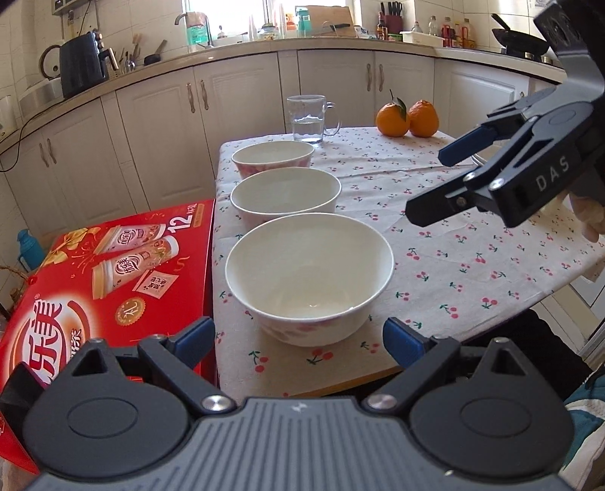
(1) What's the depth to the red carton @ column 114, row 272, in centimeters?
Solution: Somewhere near 31.3 centimeters.
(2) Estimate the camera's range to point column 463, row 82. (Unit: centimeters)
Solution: Around 100.0 centimeters.
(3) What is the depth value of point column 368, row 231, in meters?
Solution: Somewhere near 0.206 meters.
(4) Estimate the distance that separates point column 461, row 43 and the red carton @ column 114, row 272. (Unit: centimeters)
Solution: It's about 204.5 centimeters.
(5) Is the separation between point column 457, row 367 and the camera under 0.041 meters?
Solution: No.
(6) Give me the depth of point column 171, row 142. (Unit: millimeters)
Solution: 1131 millimeters.
